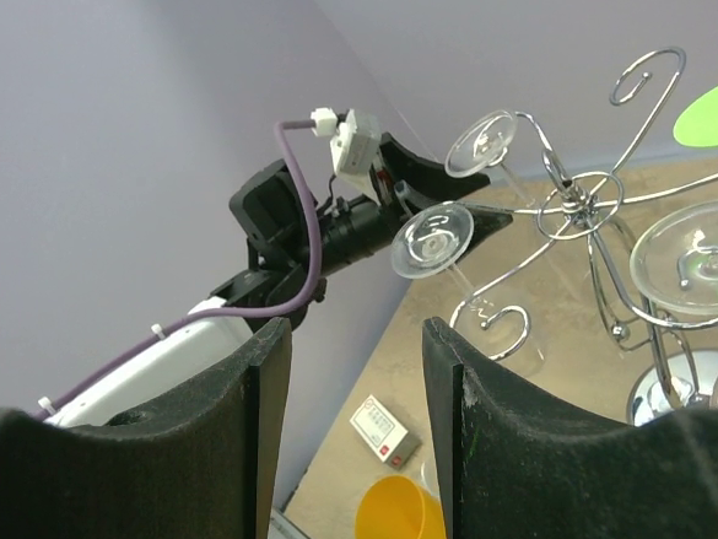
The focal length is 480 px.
Input: Quick one: depth of the spot at column 347, row 440, in cm? Number only.
Output: 78.7
Input: Which is farther from the spot the photo was taken from, the spot at column 322, row 376 or the spot at column 548, row 415?
Output: spot at column 322, row 376
Input: Would you say the rack @ column 586, row 204 or the spot at column 368, row 247 is farther from the camera?
Output: spot at column 368, row 247
Input: Of the two, the spot at column 290, row 74 and the spot at column 50, row 265, which one is farther back?
Output: spot at column 290, row 74
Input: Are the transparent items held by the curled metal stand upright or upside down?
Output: They are hanging upside down.
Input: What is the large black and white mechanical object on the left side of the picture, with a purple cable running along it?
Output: A robotic arm
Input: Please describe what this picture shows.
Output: The picture shows a view between two dark gripper fingers of a tabletop with stemmed glasses hanging from a curled metal rack, a small box, an orange object, and a robotic arm on the left.
